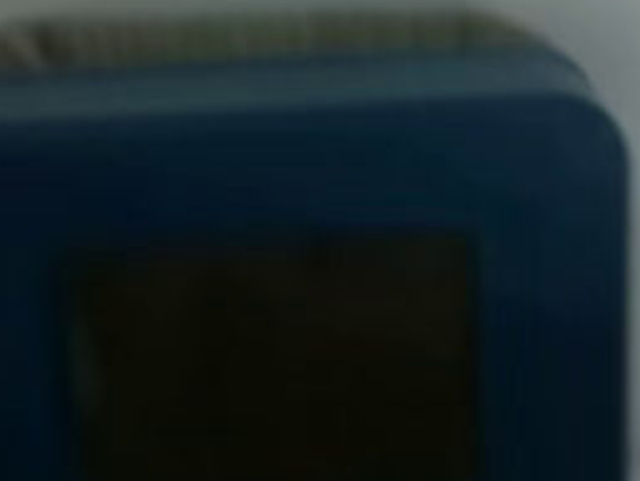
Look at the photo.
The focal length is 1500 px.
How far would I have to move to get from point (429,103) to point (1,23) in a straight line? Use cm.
roughly 4.3 cm
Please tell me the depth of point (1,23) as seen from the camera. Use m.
About 0.128 m from the camera.
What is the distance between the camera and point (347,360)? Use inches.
4.2 in from the camera.
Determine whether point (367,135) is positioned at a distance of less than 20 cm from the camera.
yes
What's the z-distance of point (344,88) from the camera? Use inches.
4.2 in.
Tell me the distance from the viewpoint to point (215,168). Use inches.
I'd say 4.1 in.
